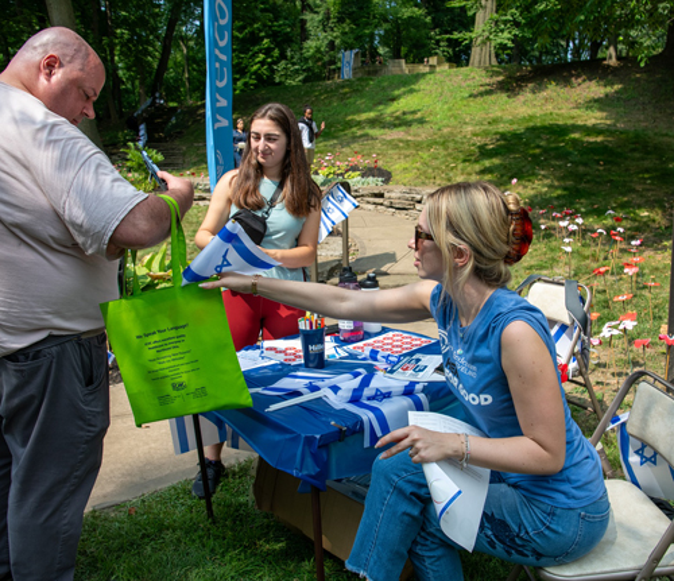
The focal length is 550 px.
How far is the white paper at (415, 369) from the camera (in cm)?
216.2
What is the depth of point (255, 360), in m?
2.410
